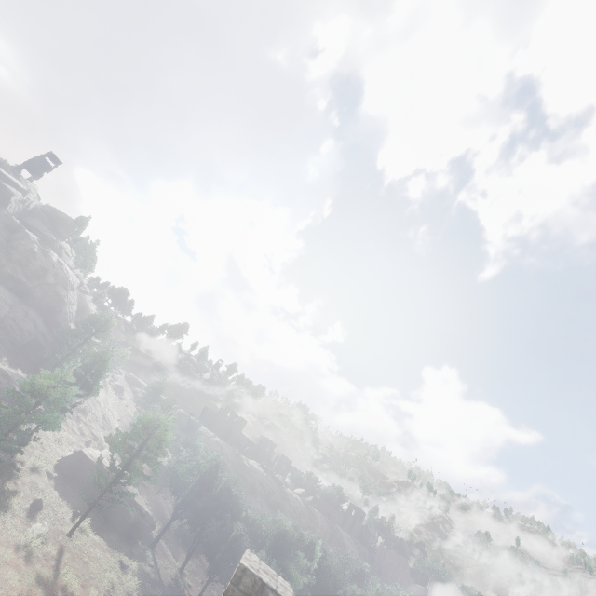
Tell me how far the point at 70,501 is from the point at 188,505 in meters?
14.4

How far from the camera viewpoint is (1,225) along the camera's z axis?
46.2m

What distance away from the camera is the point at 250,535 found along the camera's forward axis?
126 feet

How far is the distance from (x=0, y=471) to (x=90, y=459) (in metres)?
9.42

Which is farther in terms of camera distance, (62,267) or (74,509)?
(62,267)

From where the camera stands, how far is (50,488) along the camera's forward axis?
89.6 ft

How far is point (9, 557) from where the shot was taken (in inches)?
748

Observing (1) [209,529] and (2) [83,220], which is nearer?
(1) [209,529]

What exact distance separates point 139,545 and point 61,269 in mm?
40393

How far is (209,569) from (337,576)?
19.7 meters

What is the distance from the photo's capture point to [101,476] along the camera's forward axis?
25797 mm

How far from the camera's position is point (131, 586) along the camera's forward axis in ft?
84.9

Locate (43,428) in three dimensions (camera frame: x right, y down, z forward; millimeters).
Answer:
(-18269, 9385, 21375)

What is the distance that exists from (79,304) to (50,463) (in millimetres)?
35161

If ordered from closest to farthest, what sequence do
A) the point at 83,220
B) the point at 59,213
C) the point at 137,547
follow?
1. the point at 137,547
2. the point at 59,213
3. the point at 83,220

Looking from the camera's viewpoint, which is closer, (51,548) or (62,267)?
(51,548)

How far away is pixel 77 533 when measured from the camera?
84.2 ft

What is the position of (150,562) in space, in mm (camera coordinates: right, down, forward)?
(-15865, 28478, 32031)

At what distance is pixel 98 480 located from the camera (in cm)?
2561

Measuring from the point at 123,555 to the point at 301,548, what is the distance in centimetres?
2347

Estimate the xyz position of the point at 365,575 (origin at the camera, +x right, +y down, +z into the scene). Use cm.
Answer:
(1514, 6211, 6681)

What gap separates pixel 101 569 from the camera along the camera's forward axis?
80.1 ft

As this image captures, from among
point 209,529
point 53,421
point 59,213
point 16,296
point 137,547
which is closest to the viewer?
point 53,421
